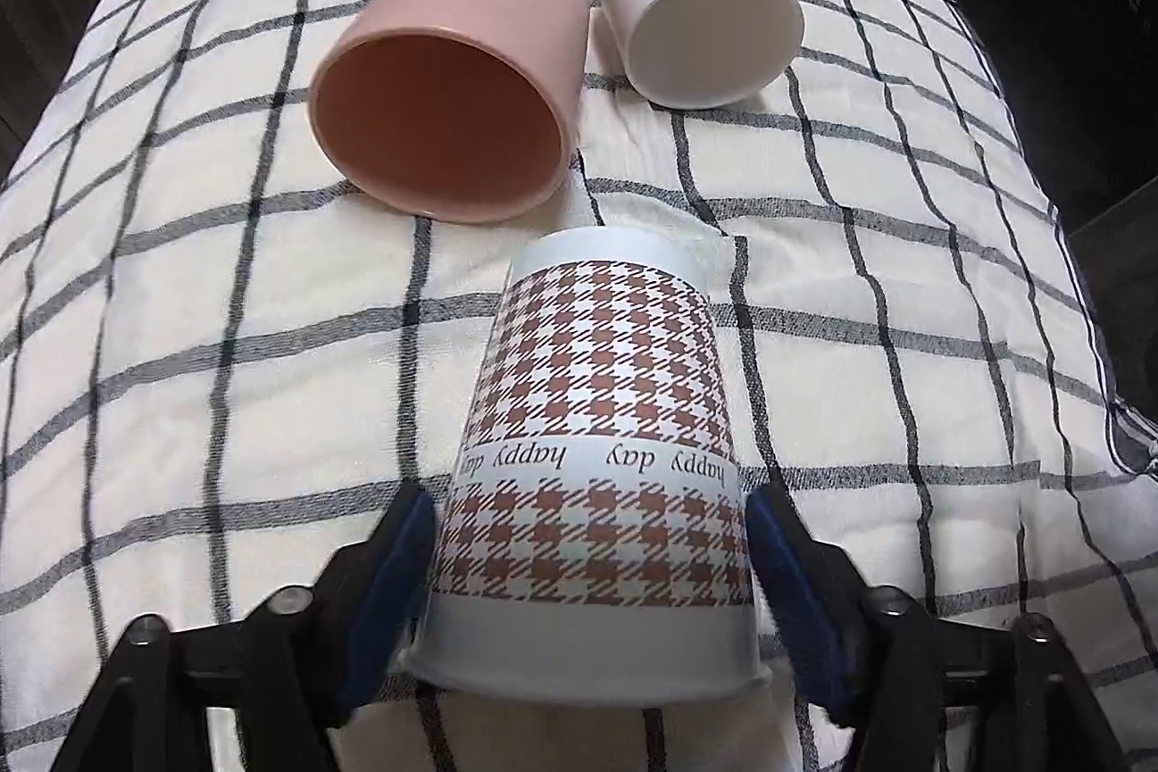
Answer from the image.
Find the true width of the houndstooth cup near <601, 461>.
approximately 5.5 cm
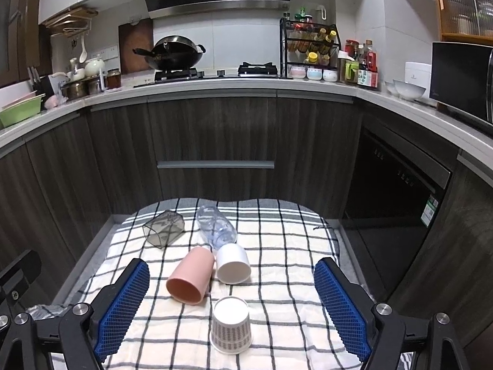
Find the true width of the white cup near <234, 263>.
approximately 6.5 cm
